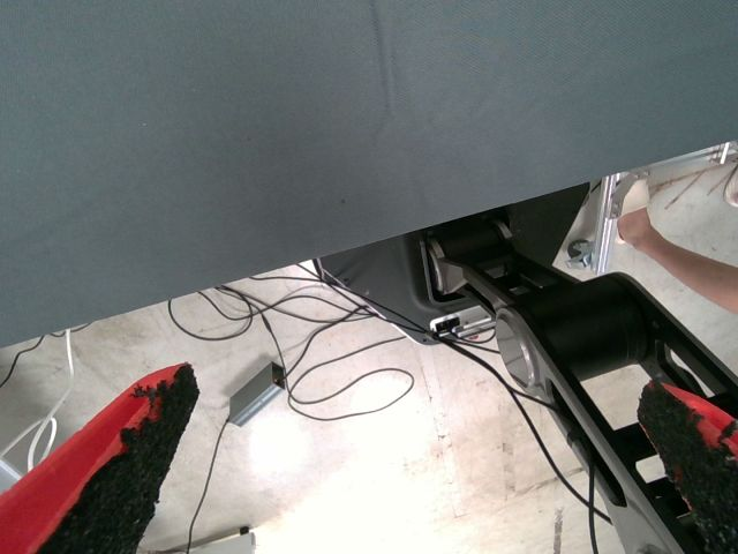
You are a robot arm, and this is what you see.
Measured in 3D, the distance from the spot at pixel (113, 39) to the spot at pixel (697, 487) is 24.4 cm.
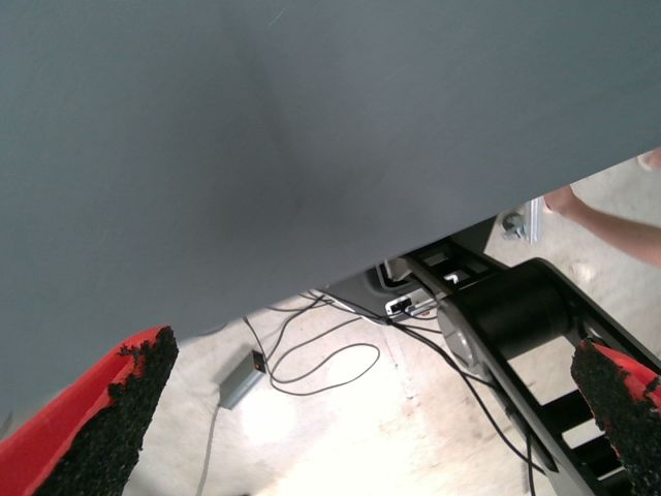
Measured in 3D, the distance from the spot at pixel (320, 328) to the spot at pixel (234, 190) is 140.3 cm.
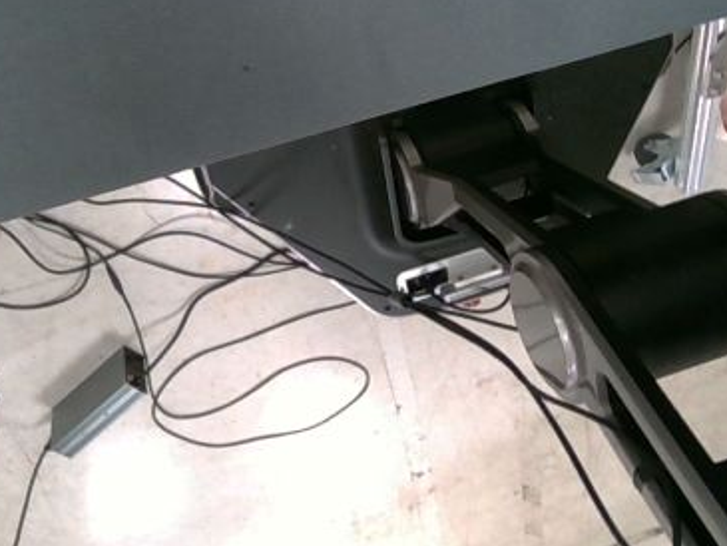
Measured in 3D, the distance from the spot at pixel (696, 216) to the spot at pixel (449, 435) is 149.6 cm.
